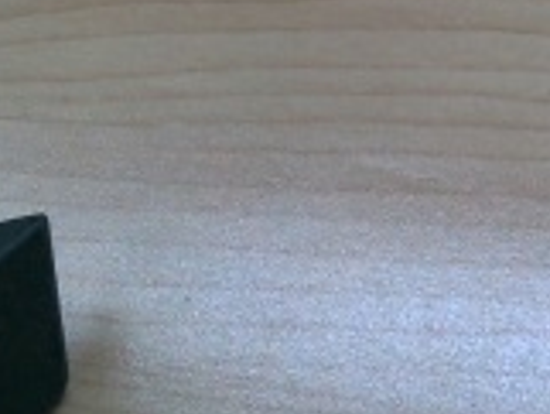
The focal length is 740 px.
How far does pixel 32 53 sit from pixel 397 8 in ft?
0.250

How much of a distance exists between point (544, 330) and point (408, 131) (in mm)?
45

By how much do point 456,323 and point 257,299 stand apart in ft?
0.110

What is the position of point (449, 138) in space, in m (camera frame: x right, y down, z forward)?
(0.033, -0.013, 0.139)

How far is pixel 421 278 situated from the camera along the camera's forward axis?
128 millimetres

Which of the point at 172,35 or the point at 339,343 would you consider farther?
the point at 172,35

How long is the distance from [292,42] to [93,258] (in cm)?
5.8

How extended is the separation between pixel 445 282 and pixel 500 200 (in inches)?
0.78

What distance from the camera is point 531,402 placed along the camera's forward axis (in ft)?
0.375

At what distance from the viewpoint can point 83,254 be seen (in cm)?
13.3

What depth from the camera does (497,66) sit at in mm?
147

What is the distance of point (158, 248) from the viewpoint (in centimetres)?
13.3

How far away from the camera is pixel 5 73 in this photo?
0.156 meters

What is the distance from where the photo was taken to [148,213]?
13.6cm

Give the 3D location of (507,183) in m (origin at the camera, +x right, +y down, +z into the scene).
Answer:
(0.043, -0.004, 0.135)

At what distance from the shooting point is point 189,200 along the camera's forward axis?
13.6 centimetres

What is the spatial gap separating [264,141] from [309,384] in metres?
0.047

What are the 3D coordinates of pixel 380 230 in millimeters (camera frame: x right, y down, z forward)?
(19, 4, 133)

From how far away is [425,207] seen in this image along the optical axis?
0.440ft
